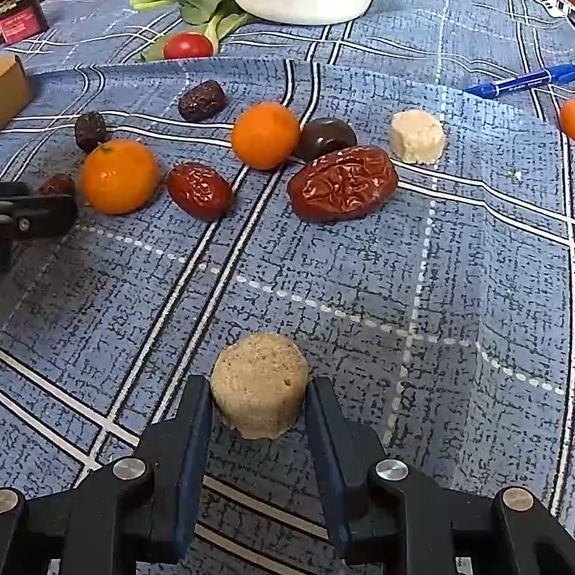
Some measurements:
Which direction, right or left, should a viewer glance to move from the pale crumbly chunk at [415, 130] over to the orange at [266, 132] in this picture?
Left
If someone behind the camera can't find the pale crumbly chunk, should I say check to the right or left of the orange at [266, 132]?
Right
